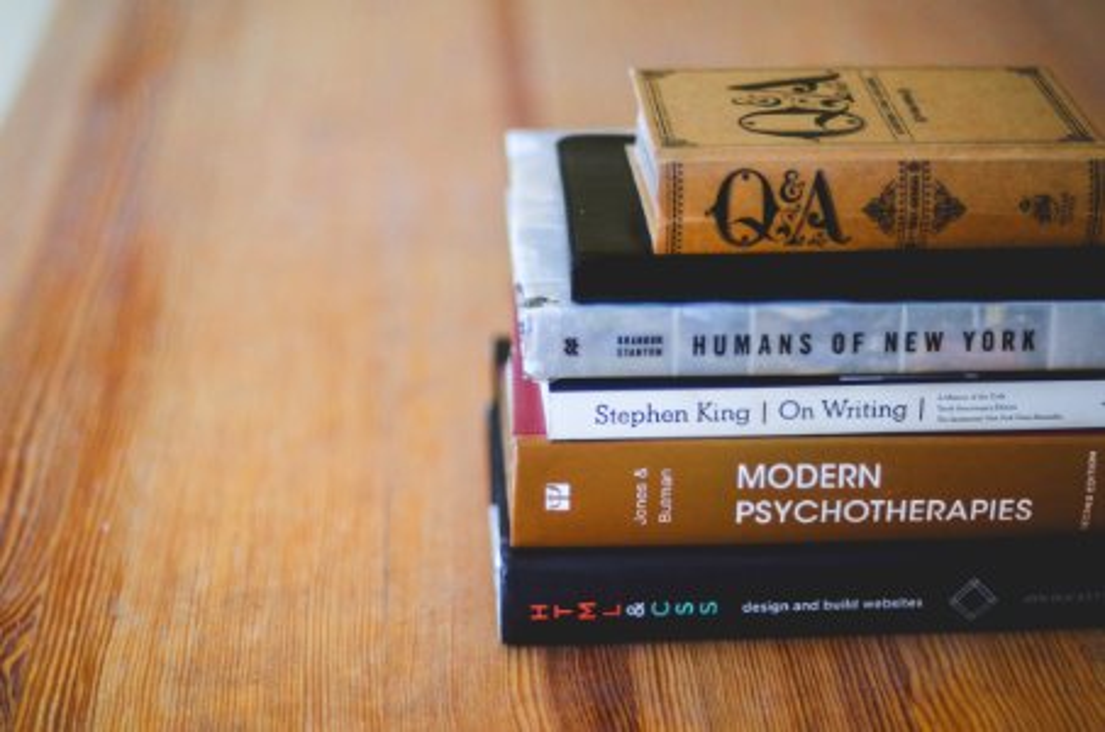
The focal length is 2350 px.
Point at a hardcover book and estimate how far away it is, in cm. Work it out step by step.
Position in the image: (791, 486)
Endpoints: (508, 481), (1094, 486)
Size in pixels = √((1094 - 508)² + (486 - 481)²) = 586 px
True size ≈ 20.5 cm
Depth = focal length × true size / size in pixels = 2350 × 20.5 / 586 = 82.2 cm
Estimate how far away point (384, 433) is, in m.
0.959
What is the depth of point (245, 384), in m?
0.989
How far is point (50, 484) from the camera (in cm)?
92.0
